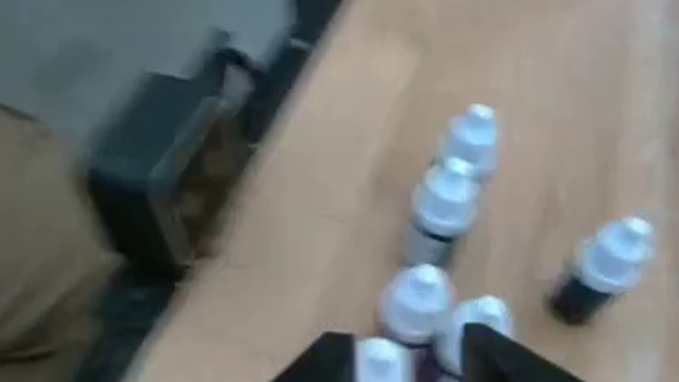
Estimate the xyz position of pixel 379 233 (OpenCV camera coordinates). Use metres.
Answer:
(0.015, 0.016, 0.218)

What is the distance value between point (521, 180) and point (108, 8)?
1.63 metres

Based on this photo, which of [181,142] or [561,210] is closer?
[181,142]

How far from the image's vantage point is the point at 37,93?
1423 mm

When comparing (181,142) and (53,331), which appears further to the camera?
(53,331)

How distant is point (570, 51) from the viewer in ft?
0.97

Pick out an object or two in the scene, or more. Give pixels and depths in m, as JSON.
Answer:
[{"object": "orange-labelled bottle", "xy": [383, 368], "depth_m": 0.140}]

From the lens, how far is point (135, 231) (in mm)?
175

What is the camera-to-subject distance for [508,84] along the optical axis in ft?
0.91

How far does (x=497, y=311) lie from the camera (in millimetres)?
148

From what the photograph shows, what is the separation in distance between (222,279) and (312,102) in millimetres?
92

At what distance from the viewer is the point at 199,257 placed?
0.658 ft

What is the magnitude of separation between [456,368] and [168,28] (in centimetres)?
159.6

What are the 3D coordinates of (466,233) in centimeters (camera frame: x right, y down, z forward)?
(4.8, 1.6, 22.1)

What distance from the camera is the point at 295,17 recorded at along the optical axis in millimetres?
295

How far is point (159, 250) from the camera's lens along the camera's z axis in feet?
0.59

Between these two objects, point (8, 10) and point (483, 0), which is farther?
point (8, 10)

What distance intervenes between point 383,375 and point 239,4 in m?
1.67
